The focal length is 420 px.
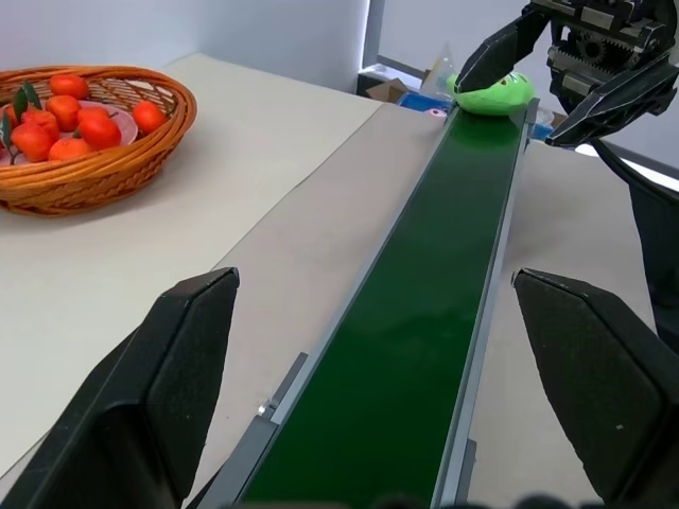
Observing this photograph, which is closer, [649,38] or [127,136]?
[649,38]

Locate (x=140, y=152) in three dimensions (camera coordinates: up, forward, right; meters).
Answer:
(0.086, 0.348, -0.167)

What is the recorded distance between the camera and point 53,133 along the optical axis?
38.2 cm

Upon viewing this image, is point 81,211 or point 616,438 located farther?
point 81,211

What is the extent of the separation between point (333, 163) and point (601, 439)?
1.442 feet

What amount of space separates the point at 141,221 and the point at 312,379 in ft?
0.832

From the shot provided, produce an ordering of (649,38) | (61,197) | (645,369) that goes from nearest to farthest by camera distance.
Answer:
(645,369), (649,38), (61,197)

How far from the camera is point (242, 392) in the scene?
0.252 metres

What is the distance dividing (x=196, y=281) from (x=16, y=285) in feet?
1.020

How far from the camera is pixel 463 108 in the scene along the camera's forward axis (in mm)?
538

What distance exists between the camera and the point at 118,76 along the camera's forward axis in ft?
1.567

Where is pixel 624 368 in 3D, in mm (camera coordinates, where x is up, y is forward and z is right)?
(-18, 65, 45)

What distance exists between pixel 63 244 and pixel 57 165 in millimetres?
73

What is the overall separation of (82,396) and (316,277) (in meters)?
0.280

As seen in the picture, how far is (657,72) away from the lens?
0.628 feet

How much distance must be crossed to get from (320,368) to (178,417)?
154 mm

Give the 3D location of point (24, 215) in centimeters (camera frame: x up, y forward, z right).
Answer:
(3.6, 37.5, -28.6)

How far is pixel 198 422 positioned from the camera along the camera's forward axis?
0.073 m

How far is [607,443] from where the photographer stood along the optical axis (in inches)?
2.71

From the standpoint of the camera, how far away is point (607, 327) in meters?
0.070

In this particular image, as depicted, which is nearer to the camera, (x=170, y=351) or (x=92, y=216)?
(x=170, y=351)

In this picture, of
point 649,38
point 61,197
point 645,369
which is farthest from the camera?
point 61,197

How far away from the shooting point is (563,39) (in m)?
0.238
